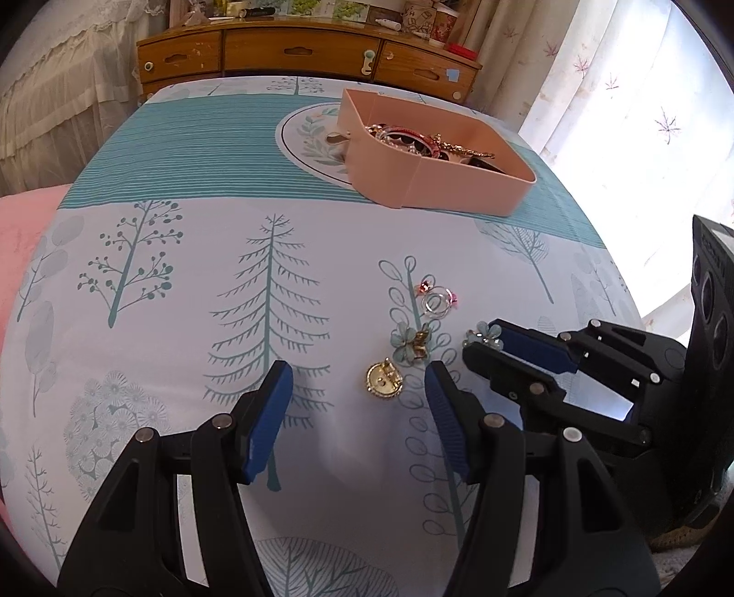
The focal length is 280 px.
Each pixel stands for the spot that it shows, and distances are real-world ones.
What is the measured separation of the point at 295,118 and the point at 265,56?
67.6 centimetres

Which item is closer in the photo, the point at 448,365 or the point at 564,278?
the point at 448,365

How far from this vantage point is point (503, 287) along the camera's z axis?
189 millimetres

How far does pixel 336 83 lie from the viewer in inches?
14.31

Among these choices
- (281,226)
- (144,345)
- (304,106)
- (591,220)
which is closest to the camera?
(144,345)

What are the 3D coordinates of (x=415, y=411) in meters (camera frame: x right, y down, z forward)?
(0.028, 0.062, 0.130)

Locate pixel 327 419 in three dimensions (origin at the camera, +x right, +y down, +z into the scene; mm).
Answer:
(-15, 61, 121)

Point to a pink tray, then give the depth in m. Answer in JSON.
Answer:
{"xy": [459, 188], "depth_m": 0.202}

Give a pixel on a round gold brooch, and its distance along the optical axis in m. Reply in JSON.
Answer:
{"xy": [384, 381], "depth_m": 0.132}

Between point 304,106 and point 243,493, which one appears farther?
point 304,106

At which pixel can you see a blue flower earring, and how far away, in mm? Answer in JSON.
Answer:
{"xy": [409, 342], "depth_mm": 150}

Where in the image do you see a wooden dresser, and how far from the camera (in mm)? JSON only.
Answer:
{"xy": [303, 51], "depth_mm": 624}

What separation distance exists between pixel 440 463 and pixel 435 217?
0.175 metres

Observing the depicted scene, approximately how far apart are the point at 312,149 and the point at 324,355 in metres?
0.189

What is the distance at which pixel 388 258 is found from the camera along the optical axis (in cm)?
18.0

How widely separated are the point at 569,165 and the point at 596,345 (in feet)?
1.864

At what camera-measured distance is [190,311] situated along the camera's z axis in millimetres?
133

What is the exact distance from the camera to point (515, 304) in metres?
0.184

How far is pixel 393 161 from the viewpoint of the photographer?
175 mm

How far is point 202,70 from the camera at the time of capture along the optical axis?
60.6 centimetres

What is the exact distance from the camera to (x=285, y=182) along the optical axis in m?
0.202
